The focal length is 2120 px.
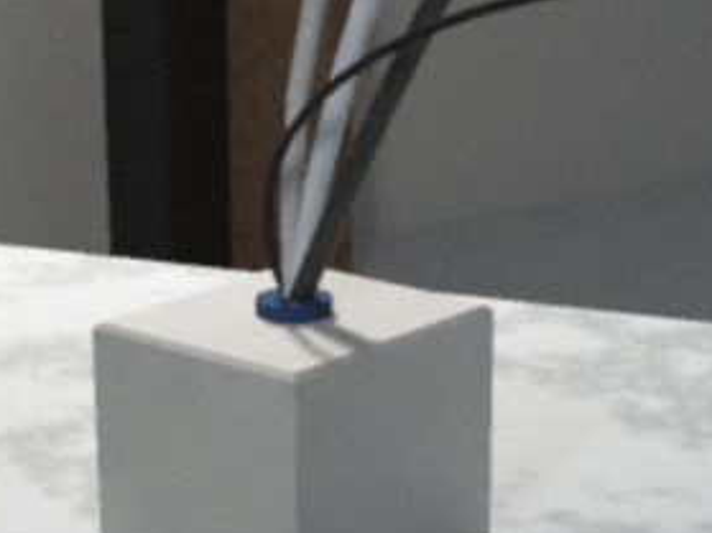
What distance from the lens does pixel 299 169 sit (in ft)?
2.097

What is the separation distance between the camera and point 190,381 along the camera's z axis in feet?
2.000

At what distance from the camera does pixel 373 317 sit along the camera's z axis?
0.636 metres

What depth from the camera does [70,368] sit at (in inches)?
33.22

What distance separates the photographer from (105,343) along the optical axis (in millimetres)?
630
